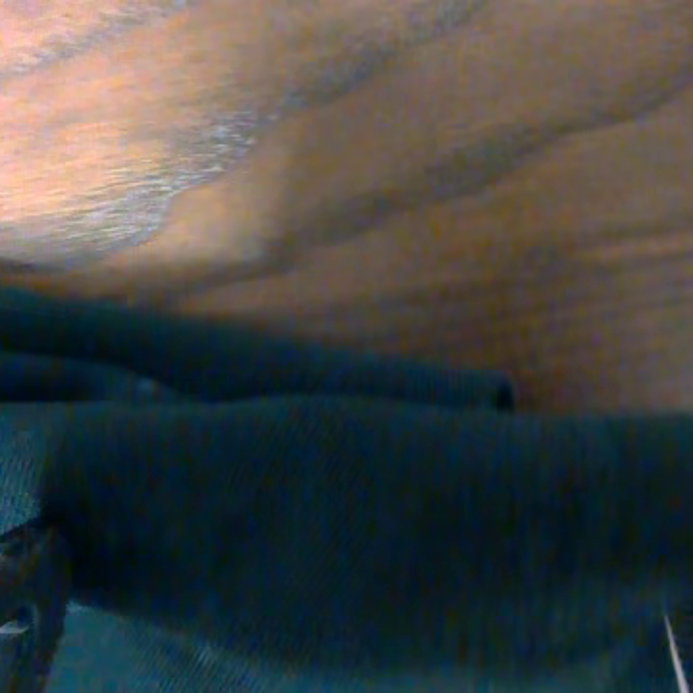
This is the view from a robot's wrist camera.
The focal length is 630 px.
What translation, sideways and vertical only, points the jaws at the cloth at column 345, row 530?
0.3 centimeters left, then 0.8 centimeters up
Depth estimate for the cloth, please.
9.2 centimeters
